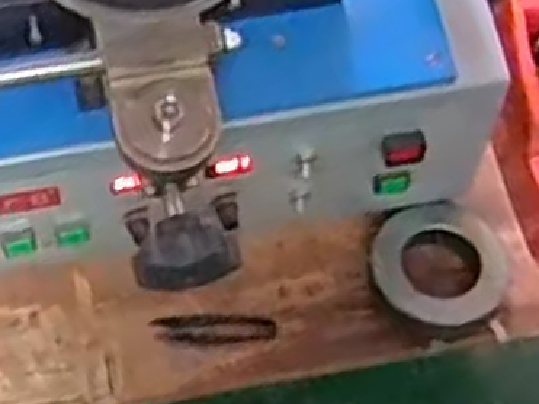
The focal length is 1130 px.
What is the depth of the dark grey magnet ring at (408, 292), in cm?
89.1
